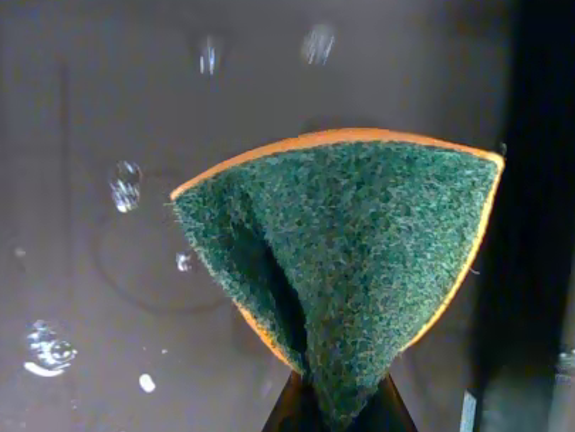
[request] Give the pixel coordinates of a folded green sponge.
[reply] (344, 263)
